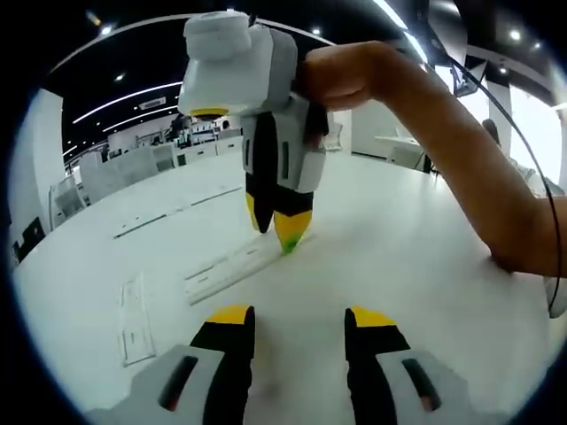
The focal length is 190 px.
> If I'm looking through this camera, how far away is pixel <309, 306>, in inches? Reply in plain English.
Roughly 5.2 inches from the viewpoint.
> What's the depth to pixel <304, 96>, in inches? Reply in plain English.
3.7 inches or so.
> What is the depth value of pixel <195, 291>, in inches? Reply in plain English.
The depth is 5.7 inches.
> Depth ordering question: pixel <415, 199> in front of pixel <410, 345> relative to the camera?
nope
